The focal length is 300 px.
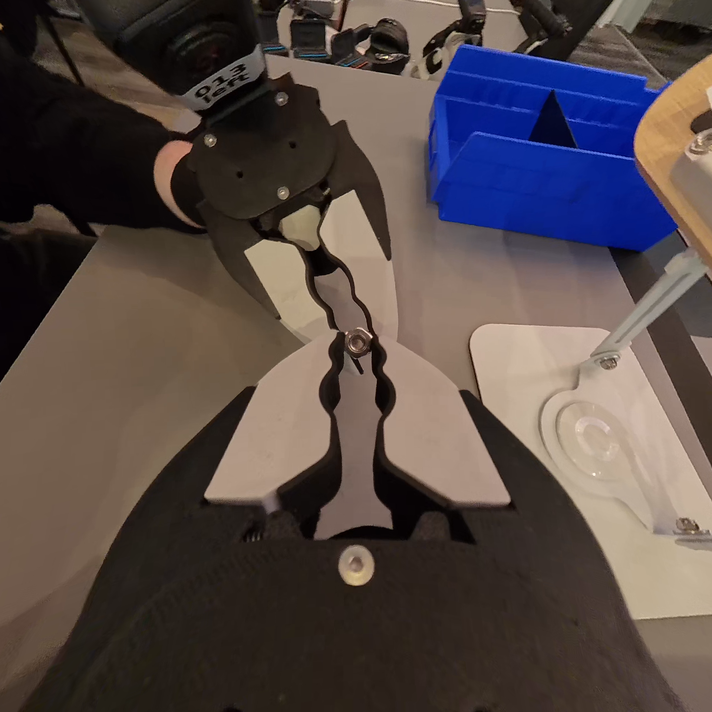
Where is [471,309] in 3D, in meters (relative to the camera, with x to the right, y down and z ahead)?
(0.119, -0.048, 0.307)

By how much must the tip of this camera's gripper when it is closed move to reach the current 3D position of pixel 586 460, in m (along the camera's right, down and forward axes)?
(0.178, 0.089, 0.087)

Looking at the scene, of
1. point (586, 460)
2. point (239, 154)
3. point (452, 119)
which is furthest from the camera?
point (452, 119)

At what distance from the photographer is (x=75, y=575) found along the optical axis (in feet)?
0.584

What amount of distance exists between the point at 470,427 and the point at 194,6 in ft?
0.435

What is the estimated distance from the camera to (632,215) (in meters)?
0.331

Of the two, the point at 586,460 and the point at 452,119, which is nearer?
the point at 586,460

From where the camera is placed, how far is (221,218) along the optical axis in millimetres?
158

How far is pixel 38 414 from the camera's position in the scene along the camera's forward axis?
0.218 m

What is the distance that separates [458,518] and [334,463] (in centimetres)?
3.0

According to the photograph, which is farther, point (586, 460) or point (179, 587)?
point (586, 460)

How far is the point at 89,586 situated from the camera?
0.177 meters

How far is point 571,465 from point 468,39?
87.3cm

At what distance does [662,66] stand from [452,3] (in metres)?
3.674

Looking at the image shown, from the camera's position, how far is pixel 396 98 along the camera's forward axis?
0.506m

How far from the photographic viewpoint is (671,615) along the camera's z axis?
196 millimetres

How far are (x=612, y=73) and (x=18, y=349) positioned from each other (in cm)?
72.8

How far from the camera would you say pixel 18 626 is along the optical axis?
0.165 meters

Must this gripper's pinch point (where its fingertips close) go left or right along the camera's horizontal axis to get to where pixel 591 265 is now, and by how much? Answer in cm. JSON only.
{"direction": "right", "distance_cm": 28.1}

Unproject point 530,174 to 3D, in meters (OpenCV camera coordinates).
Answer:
(0.176, -0.183, 0.301)

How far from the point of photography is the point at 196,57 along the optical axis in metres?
0.095

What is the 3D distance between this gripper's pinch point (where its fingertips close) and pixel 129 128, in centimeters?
30.0

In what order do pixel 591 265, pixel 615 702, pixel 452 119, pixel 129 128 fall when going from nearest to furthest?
pixel 615 702
pixel 129 128
pixel 591 265
pixel 452 119

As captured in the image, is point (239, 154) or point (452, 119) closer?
point (239, 154)

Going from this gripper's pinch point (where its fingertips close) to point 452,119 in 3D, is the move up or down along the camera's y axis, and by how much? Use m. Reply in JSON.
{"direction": "up", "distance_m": 0.334}

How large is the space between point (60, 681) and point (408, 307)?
29.0 cm

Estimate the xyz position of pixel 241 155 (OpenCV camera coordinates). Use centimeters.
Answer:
(-5.7, -10.0, 14.9)
